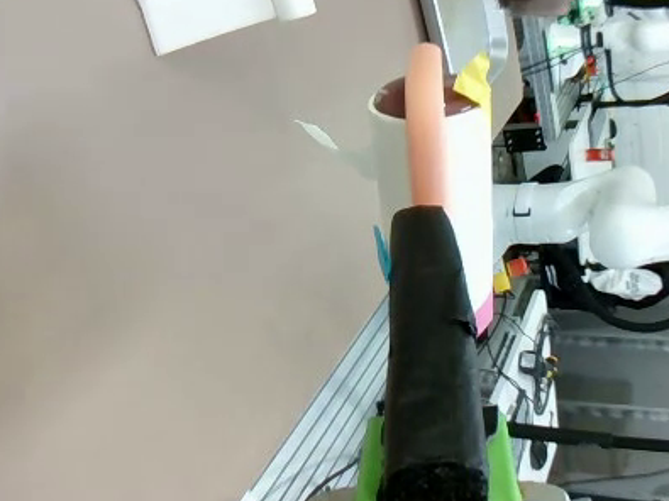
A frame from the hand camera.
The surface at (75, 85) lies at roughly 0.34m from the camera.
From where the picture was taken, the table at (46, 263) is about 0.33m away.
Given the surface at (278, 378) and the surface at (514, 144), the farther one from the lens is the surface at (514, 144).
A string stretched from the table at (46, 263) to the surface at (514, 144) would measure 2.13m.
